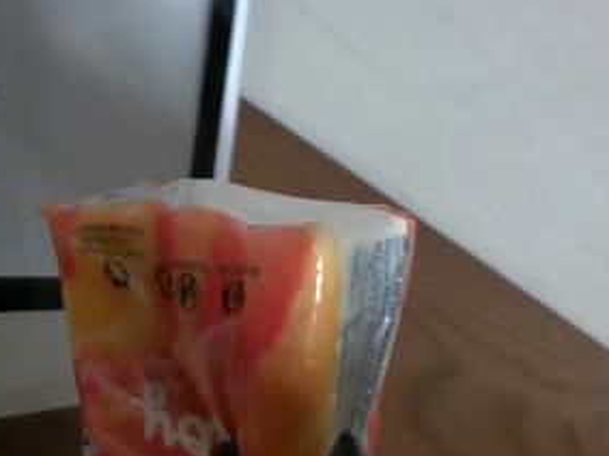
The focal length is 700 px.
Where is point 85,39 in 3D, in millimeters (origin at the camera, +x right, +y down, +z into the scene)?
(-44, -37, 137)

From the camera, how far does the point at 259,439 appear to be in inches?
3.13

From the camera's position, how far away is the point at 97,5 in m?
0.138

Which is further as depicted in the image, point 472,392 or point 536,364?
point 536,364

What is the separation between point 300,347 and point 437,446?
28.4cm

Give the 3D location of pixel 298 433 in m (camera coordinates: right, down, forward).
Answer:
(-0.001, 0.023, 0.079)

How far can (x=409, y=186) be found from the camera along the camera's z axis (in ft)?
1.084

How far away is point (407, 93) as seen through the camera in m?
0.266

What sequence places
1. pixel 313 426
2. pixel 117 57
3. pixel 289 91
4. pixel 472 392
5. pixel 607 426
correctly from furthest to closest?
pixel 607 426
pixel 472 392
pixel 289 91
pixel 117 57
pixel 313 426

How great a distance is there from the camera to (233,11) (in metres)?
0.163

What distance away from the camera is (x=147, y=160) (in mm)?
151

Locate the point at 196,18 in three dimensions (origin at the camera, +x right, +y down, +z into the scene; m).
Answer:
(-0.024, -0.047, 0.156)

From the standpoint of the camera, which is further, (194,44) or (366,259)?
(194,44)

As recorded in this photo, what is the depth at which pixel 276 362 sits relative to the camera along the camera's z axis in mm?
79

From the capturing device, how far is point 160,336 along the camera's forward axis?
98mm

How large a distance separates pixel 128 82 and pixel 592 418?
1.420ft

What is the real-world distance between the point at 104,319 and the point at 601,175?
254 millimetres

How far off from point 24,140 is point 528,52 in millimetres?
172

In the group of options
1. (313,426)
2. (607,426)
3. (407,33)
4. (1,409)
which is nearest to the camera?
(313,426)

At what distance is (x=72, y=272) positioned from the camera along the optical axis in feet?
0.346

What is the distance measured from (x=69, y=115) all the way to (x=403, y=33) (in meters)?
0.135

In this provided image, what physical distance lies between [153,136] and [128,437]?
2.70 inches

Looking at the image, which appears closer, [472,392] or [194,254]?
[194,254]
